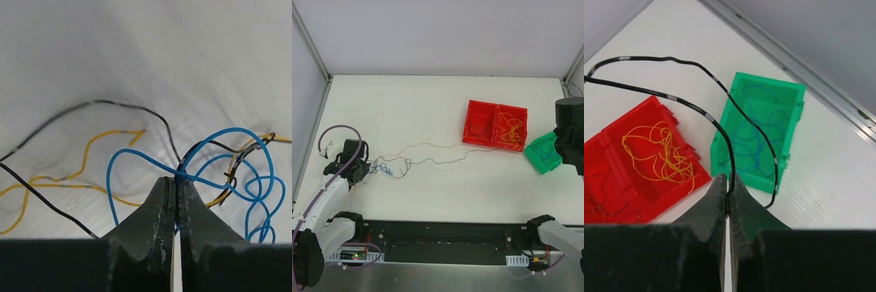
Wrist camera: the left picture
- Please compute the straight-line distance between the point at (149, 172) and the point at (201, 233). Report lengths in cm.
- About 11.4 cm.
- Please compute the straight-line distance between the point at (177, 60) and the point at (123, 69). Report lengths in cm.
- About 3.1 cm.
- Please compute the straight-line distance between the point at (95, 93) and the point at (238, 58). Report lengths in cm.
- About 8.6 cm.
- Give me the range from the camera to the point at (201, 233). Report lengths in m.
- 0.079 m from the camera.
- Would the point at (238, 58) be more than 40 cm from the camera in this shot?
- No
